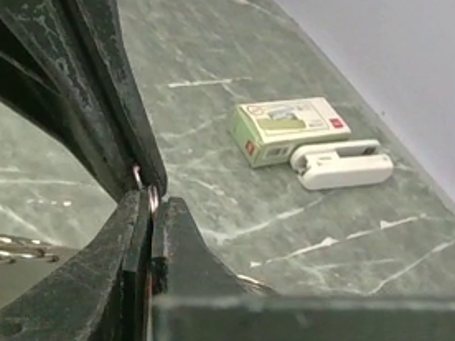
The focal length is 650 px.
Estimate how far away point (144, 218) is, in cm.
12.7
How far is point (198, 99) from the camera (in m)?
0.68
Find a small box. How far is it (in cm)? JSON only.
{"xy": [266, 129], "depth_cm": 62.0}
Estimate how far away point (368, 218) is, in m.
0.63
